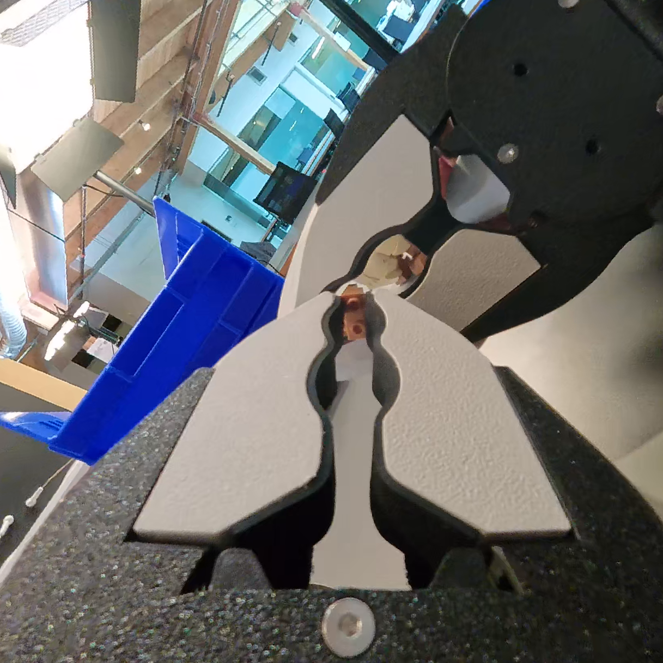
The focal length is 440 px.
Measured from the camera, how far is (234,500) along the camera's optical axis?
69 millimetres

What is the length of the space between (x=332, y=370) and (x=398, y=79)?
0.10 m

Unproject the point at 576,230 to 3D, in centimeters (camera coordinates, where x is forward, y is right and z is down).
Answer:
(12.9, 7.5, -3.1)

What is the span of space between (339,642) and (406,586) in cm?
18.3

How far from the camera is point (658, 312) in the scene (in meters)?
0.17

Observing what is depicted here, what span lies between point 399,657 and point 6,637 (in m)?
0.05

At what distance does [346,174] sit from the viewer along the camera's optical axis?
0.15 m

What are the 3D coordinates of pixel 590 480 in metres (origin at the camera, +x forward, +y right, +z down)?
(0.069, 0.042, 0.024)

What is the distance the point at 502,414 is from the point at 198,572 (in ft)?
0.19

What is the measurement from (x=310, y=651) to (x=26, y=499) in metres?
0.69

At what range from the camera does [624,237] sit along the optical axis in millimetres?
125

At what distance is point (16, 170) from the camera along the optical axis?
767 millimetres

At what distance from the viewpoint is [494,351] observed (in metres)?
0.24

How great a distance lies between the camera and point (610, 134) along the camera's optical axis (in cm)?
11.9

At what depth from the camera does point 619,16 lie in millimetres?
113

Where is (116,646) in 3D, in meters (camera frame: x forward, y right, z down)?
(0.050, -0.023, 0.034)

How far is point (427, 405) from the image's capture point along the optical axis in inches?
3.34
